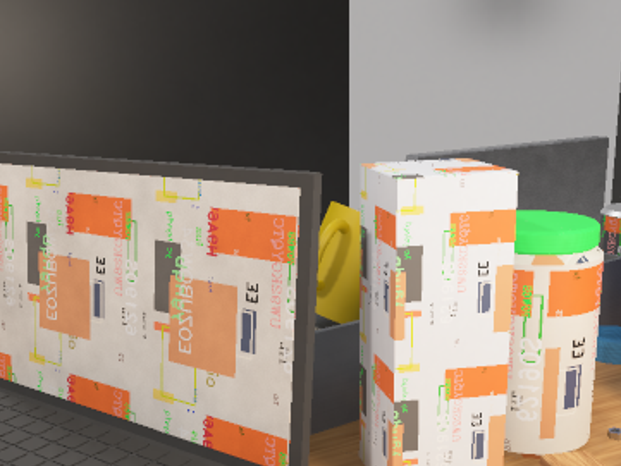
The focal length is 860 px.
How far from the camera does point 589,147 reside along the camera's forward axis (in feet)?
8.430

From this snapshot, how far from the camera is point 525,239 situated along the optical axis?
54.3 cm

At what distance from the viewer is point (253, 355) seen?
512mm

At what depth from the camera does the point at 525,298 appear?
54.6cm

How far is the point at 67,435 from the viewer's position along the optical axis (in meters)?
0.573

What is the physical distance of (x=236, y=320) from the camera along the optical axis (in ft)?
1.698

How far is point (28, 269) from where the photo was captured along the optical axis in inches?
24.67

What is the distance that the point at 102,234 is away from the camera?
22.76 inches

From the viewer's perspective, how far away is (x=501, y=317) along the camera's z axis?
19.65 inches
